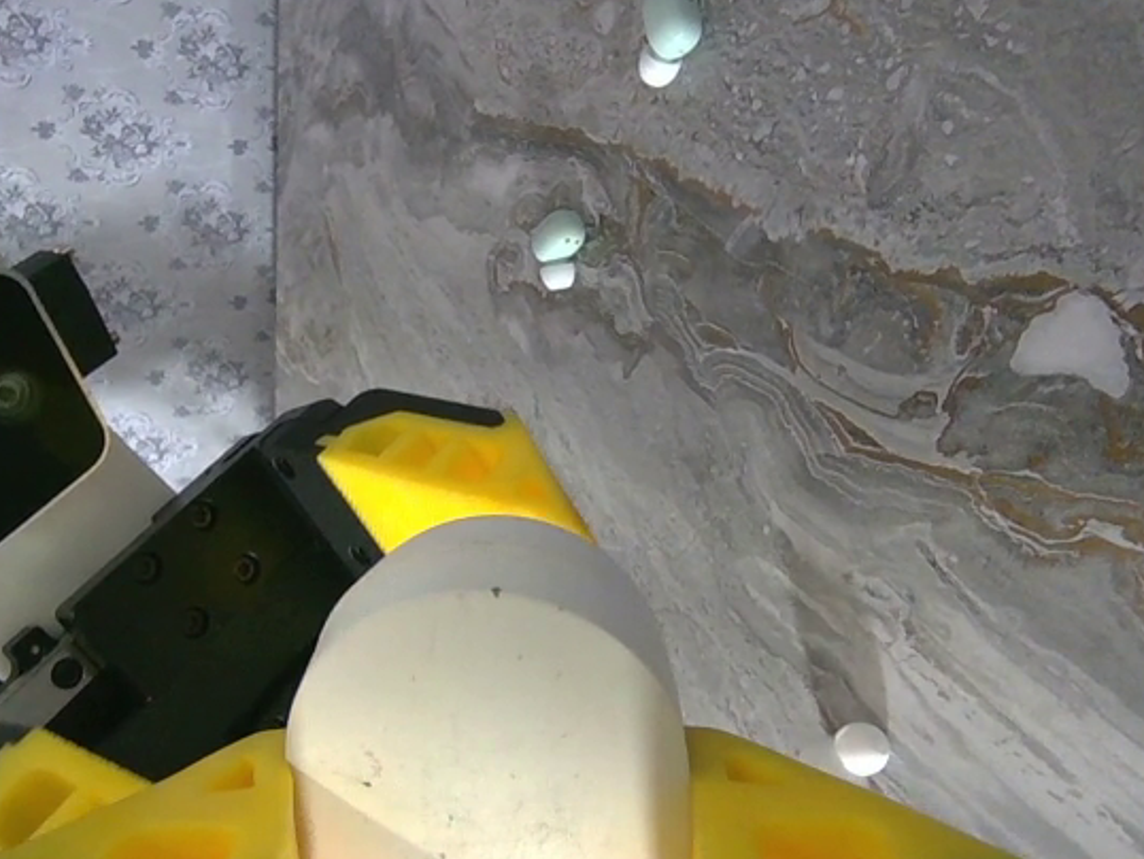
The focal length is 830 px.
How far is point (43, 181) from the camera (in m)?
0.566
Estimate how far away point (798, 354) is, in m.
0.217
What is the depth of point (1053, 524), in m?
0.167
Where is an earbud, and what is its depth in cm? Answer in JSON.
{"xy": [675, 18], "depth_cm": 22.6}
